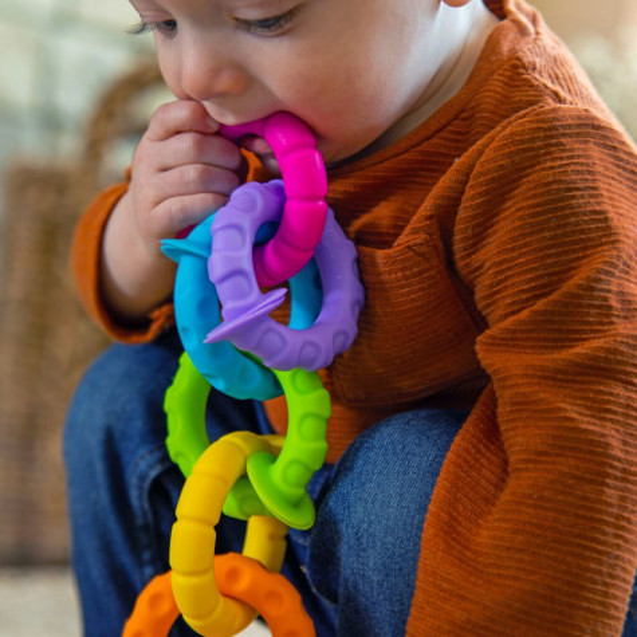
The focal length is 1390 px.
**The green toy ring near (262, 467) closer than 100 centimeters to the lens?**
yes

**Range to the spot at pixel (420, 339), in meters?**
Around 0.599 meters.

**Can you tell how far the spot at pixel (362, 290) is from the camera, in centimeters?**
Maybe 59.9 centimeters.

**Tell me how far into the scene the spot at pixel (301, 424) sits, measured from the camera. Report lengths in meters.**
Close to 0.567 meters.

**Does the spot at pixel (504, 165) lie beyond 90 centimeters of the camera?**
no

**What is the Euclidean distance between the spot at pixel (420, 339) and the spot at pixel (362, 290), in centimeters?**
Roughly 3.3 centimeters in a straight line.

